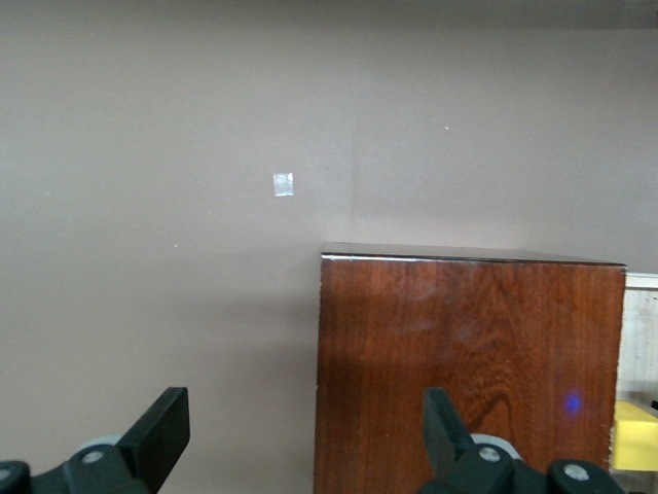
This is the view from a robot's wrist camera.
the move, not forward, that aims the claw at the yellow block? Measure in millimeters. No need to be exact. Right by 304 mm and down by 126 mm.
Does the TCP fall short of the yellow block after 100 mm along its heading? Yes.
